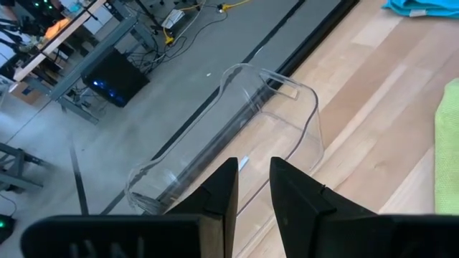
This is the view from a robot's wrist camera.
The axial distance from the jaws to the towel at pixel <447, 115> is 6.5 in.
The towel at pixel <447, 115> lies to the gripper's right.
